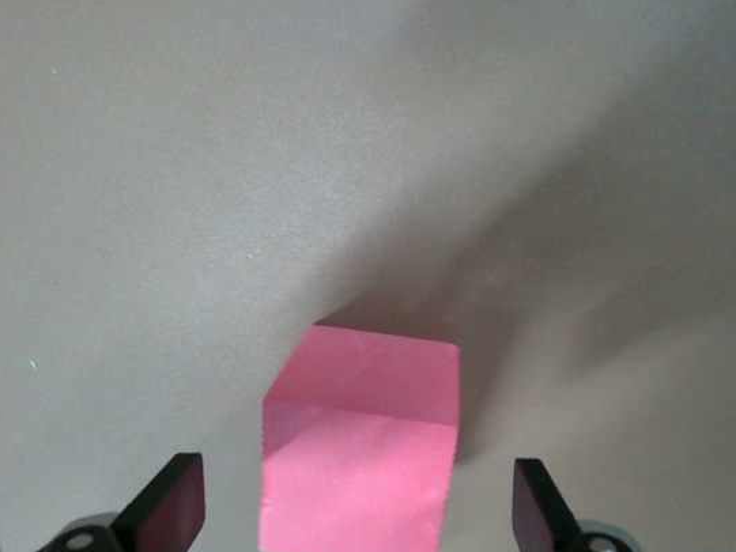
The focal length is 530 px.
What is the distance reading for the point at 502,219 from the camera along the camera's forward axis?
0.618 ft

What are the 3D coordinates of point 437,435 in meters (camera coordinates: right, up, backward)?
(0.020, -0.046, -0.151)

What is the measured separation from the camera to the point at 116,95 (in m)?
0.199

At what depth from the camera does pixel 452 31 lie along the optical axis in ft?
0.571

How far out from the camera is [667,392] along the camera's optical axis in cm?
19.6

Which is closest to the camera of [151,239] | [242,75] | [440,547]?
[242,75]

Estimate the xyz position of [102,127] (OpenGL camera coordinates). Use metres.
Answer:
(-0.100, 0.056, -0.203)

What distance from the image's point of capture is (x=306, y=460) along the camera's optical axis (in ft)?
0.527

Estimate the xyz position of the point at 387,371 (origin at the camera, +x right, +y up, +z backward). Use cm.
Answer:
(0.7, -3.2, -17.7)

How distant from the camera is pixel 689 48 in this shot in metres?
0.163

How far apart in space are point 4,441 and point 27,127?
0.493 ft

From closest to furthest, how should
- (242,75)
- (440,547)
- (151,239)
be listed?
(242,75) < (151,239) < (440,547)

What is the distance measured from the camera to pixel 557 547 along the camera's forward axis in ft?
0.358

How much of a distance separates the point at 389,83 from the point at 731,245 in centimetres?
13.2

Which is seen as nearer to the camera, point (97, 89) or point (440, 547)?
point (97, 89)

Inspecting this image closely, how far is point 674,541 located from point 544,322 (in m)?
0.115

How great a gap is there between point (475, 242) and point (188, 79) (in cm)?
11.9

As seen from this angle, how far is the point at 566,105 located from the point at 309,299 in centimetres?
11.7

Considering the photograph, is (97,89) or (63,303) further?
(63,303)

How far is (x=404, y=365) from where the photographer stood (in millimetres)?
184

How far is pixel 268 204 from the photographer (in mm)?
201

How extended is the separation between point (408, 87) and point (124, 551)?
0.511 feet
